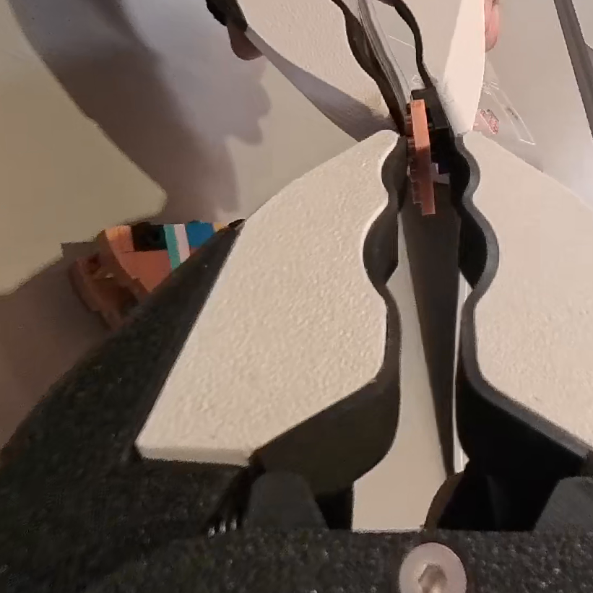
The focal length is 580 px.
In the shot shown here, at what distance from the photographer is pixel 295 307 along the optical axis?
85 millimetres

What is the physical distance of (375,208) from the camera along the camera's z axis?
9.9cm

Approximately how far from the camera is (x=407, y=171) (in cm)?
12.6

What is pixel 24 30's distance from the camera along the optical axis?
22.0 cm

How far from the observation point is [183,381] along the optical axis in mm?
80

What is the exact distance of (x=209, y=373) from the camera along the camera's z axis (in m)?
0.080

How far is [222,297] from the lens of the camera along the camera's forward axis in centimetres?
8.9

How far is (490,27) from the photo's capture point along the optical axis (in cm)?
15.3
